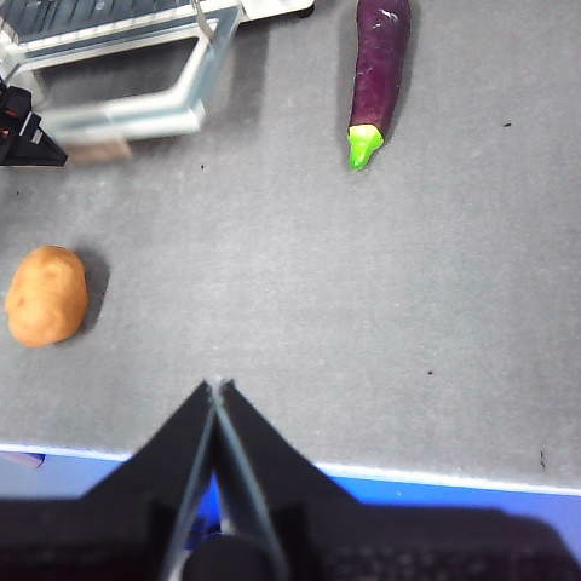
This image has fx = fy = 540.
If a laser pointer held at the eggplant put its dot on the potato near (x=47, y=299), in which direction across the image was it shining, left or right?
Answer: left
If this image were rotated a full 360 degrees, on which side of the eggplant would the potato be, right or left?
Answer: left
